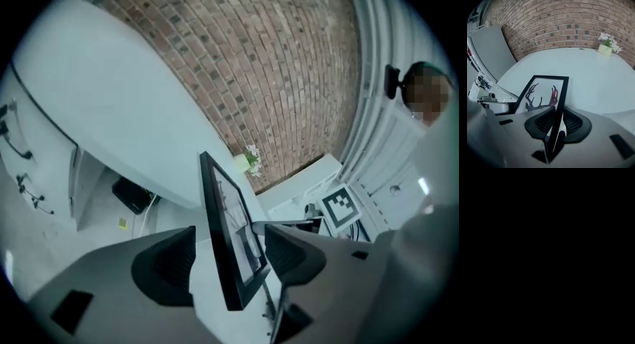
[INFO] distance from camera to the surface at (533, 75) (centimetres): 26
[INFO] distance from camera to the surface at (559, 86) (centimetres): 15
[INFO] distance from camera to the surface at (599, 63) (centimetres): 19
